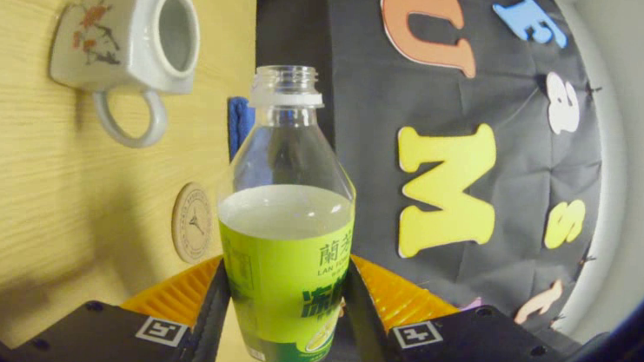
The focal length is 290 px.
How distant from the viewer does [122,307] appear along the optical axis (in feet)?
0.247

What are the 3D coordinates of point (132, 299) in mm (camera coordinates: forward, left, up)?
(84, 72, -59)

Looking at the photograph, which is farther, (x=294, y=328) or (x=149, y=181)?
(x=149, y=181)

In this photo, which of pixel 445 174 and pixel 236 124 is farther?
pixel 445 174

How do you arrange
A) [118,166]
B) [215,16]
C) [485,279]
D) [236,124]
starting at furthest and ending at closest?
[485,279] → [236,124] → [215,16] → [118,166]

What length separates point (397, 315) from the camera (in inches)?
3.55

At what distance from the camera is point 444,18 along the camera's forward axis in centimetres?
70.8

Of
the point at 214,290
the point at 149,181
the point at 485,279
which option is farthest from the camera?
the point at 485,279

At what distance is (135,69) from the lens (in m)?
0.086

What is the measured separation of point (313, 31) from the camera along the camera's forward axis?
0.649m

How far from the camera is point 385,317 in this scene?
0.294 feet

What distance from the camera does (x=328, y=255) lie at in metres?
0.105

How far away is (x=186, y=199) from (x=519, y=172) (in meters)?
0.938

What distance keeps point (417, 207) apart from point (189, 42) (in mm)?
681

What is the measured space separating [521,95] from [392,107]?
55.0 centimetres

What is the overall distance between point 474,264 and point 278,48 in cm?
90.7

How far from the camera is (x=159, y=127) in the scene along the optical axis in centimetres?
11.4

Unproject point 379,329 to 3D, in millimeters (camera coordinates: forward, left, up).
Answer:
(83, -21, -59)

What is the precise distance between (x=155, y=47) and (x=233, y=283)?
125 millimetres

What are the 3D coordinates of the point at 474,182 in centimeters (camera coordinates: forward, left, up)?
(72.8, -44.1, -2.3)

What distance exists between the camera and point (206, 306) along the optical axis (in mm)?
93

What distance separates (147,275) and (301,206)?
0.596 feet

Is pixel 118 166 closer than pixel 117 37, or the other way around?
pixel 117 37
